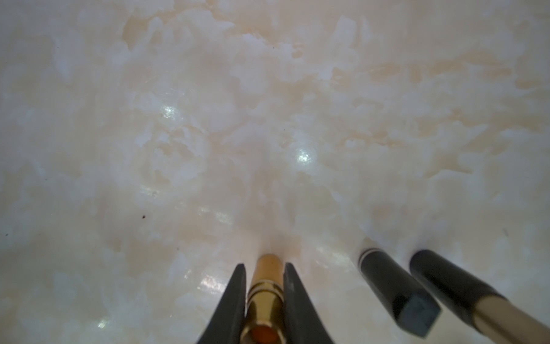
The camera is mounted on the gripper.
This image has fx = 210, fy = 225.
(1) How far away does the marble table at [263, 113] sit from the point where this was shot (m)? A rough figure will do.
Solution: 0.13
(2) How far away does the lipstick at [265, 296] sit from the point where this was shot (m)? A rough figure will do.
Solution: 0.09
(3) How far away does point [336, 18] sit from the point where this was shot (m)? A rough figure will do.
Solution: 0.12
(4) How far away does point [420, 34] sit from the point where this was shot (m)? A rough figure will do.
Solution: 0.13
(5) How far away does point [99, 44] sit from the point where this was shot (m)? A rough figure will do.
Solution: 0.12
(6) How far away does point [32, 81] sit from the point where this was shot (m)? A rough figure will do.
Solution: 0.13
